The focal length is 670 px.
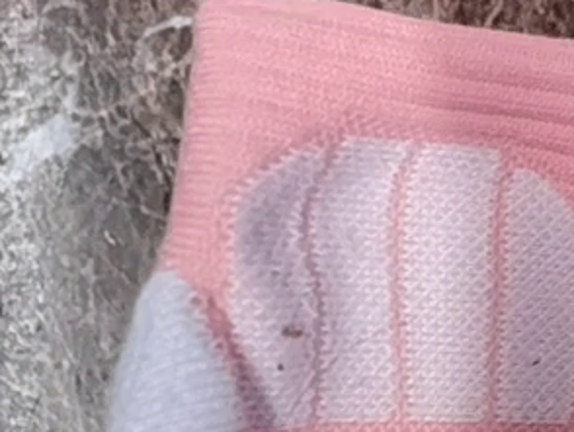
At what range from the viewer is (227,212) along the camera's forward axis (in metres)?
0.09

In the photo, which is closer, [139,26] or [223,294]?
[223,294]

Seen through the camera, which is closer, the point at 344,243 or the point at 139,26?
the point at 344,243

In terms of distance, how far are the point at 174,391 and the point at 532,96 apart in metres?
0.07

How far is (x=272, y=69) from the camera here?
92 millimetres

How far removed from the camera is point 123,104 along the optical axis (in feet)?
0.39

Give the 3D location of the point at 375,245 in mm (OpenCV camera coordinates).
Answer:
(12, 4, 90)

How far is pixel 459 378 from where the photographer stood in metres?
0.09

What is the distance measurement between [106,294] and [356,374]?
0.05 metres

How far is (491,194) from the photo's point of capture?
9.5cm

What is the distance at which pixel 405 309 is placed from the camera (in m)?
0.09

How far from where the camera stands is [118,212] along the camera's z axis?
11.6 cm

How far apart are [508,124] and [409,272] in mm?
29

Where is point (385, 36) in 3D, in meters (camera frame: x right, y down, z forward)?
(0.015, -0.027, 0.100)

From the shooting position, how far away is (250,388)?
83 mm

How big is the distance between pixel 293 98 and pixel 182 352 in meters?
0.04

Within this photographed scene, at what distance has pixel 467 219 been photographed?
0.09 meters

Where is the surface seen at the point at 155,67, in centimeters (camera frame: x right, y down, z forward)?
(-2.3, -2.7, 11.9)

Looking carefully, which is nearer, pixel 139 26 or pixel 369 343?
pixel 369 343
